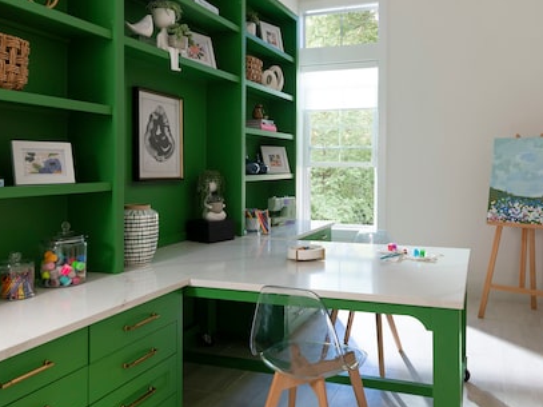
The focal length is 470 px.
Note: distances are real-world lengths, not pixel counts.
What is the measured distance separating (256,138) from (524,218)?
88.0 inches

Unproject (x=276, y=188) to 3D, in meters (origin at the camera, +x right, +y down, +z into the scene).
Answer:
(0.08, -0.14, 4.18)

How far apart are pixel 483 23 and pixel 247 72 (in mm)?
2173

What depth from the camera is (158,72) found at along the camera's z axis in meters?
2.80

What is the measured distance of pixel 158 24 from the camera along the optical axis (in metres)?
2.50

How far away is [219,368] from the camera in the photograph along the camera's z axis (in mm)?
2929

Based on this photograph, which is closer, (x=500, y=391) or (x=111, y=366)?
(x=111, y=366)

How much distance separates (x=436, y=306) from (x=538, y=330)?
2209 mm

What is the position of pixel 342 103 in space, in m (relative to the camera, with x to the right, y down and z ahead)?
(0.71, -0.98, 4.45)

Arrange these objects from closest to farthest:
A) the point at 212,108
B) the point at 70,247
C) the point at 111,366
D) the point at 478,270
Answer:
the point at 111,366, the point at 70,247, the point at 212,108, the point at 478,270

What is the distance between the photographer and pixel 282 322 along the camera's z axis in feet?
6.79

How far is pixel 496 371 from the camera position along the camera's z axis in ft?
8.61

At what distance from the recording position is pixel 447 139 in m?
4.01

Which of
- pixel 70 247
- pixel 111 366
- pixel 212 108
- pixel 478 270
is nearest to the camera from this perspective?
pixel 111 366

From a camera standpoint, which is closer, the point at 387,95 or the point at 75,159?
the point at 75,159

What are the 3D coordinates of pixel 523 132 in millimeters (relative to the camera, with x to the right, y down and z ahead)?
(2206, -620, 3746)

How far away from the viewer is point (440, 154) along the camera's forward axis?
405 cm

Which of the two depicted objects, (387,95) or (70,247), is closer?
(70,247)

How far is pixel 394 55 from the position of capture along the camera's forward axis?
4.17 m

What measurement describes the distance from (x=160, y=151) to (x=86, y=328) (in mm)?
1357

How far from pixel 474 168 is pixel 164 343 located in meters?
3.09

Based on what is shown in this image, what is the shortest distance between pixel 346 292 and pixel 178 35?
65.3 inches

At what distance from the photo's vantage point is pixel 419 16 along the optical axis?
4.06 m
